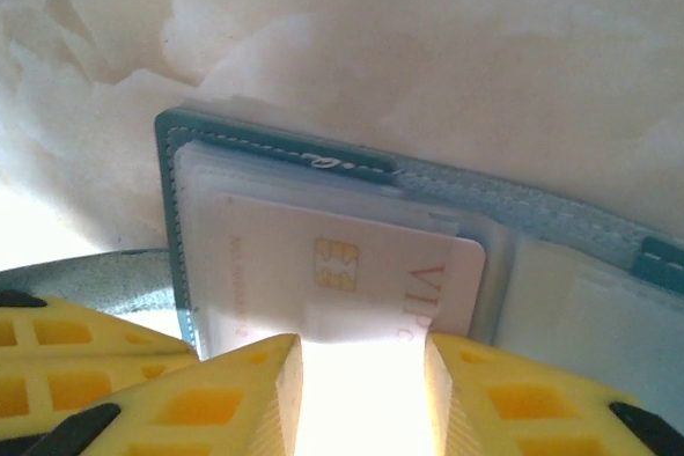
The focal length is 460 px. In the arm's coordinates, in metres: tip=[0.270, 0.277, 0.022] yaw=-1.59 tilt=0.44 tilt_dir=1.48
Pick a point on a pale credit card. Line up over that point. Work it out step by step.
Pale credit card: at (330, 277)
Spot straight below the gripper: (372, 343)
Offset right in the picture ≈ -0.009 m
Offset up in the picture ≈ 0.015 m
Picture right, in the arm's axes = (cos(yaw), sin(yaw)) = (cos(-1.59), sin(-1.59)) = (-0.019, -1.000)
Picture up, in the arm's axes = (-sin(yaw), cos(yaw)) = (1.000, -0.019)
Move = offset right × picture right + offset up × picture up = -0.009 × (-0.019, -1.000) + 0.015 × (1.000, -0.019) = (0.015, 0.009) m
Goal = tip + move = (0.270, 0.277) + (0.015, 0.009) = (0.285, 0.286) m
Distance to move = √(0.015² + 0.009²) = 0.017 m
Lined up to begin with (within 0.02 m)? 0.017 < 0.02, so yes
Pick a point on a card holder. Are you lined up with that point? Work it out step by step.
Card holder: at (568, 296)
Spot straight below the gripper: (372, 343)
Offset right in the picture ≈ 0.036 m
Offset up in the picture ≈ 0.019 m
Picture right, in the arm's axes = (cos(yaw), sin(yaw)) = (cos(-1.59), sin(-1.59)) = (-0.019, -1.000)
Picture up, in the arm's axes = (-sin(yaw), cos(yaw)) = (1.000, -0.019)
Move = offset right × picture right + offset up × picture up = 0.036 × (-0.019, -1.000) + 0.019 × (1.000, -0.019) = (0.018, -0.036) m
Goal = tip + move = (0.270, 0.277) + (0.018, -0.036) = (0.288, 0.241) m
Distance to move = √(0.018² + (-0.036)²) = 0.040 m
Lined up (within 0.02 m)? 0.040 ≥ 0.02, so no
